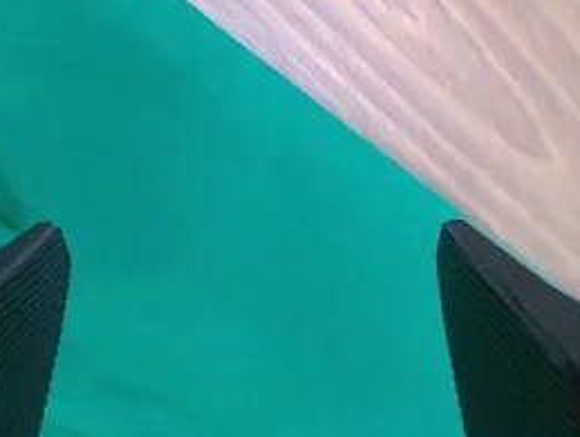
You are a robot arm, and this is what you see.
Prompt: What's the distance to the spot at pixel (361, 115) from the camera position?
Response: 257 mm.

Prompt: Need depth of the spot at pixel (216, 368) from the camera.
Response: 255 mm.

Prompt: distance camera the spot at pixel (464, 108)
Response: 269 mm.

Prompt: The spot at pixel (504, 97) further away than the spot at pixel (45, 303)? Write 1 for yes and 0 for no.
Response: 1

